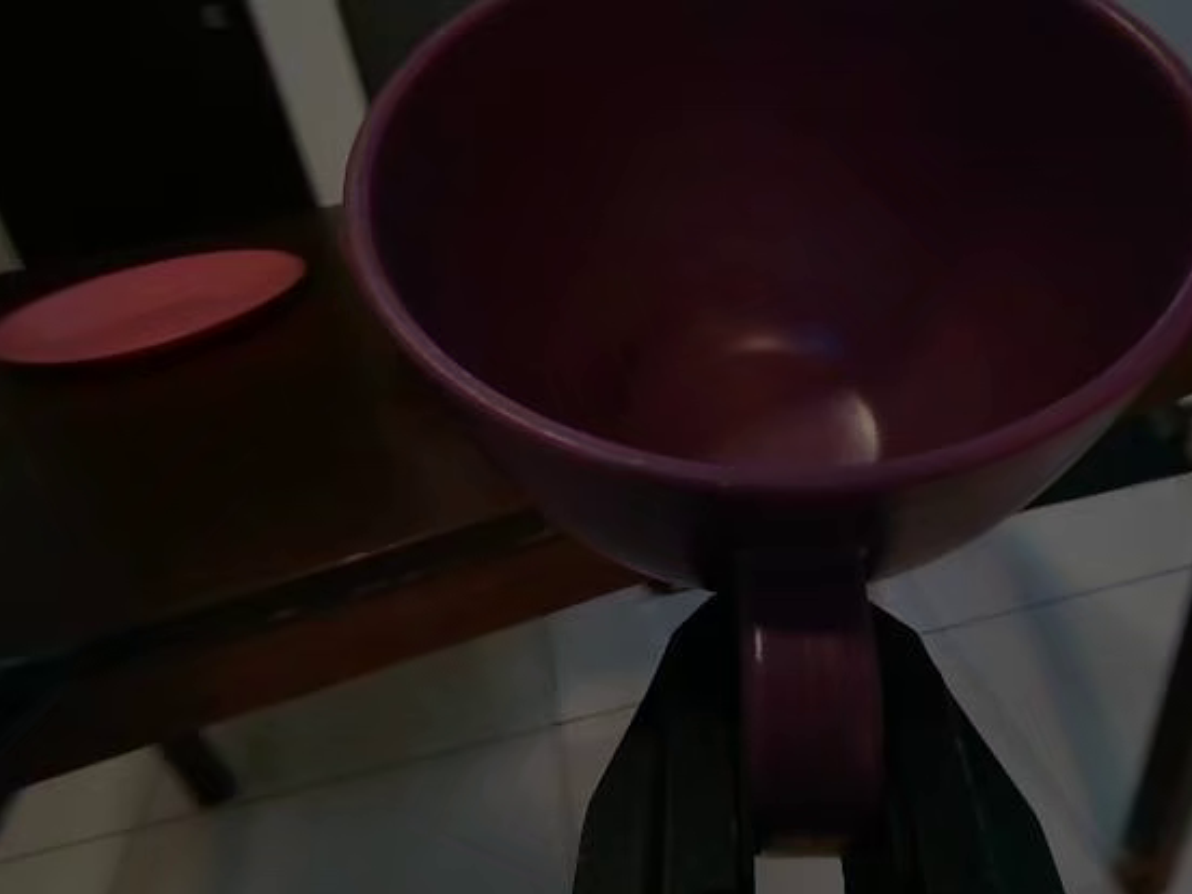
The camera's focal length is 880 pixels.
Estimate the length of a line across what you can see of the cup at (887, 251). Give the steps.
Actual size ~ 7.7 cm
Opposite edges: (544, 508), (1162, 47)
Size in the image = sqrt((1162 - 544)**2 + (508 - 47)**2) = 771 px
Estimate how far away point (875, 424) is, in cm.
14.9
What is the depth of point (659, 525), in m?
0.078
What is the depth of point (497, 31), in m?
0.103
